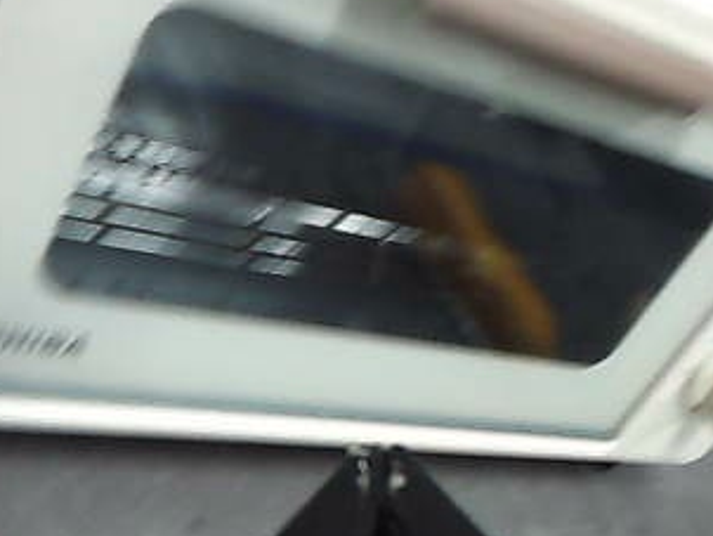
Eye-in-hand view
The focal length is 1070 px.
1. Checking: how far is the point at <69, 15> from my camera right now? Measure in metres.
Estimated at 0.232 m.
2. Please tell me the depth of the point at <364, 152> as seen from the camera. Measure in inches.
11.6 in from the camera.
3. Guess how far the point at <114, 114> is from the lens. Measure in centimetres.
The point at <114, 114> sits about 25.4 cm away.
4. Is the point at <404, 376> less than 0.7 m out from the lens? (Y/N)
Y
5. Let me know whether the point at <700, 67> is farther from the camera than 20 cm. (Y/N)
Y
